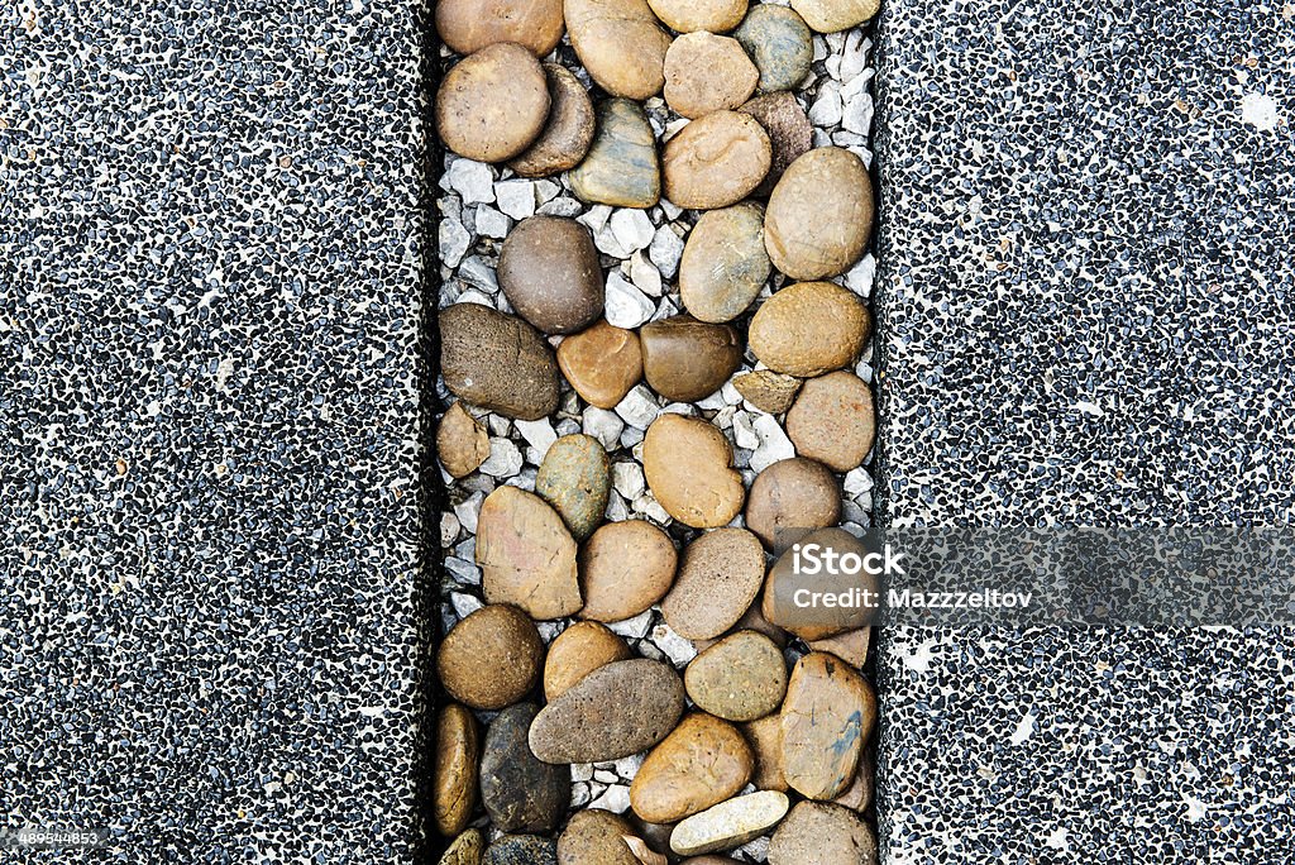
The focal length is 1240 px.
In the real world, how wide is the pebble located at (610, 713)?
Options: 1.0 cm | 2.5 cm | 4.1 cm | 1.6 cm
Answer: 4.1 cm
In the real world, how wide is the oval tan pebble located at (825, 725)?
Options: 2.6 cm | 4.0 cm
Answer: 4.0 cm
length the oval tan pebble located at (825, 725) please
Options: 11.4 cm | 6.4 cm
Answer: 6.4 cm
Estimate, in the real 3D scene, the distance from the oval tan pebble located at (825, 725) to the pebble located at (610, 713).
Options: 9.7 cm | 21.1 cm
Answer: 9.7 cm
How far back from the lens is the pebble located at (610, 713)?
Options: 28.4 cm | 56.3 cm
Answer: 56.3 cm
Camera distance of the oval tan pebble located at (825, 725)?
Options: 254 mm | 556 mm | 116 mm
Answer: 556 mm
